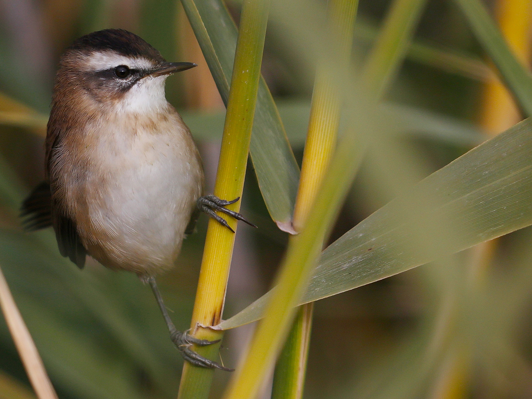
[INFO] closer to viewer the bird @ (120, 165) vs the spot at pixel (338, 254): The spot at pixel (338, 254)
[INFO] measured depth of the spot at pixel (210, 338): 11.8 cm
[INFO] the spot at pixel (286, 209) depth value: 11.7 cm
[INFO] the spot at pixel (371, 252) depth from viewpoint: 10.5 cm
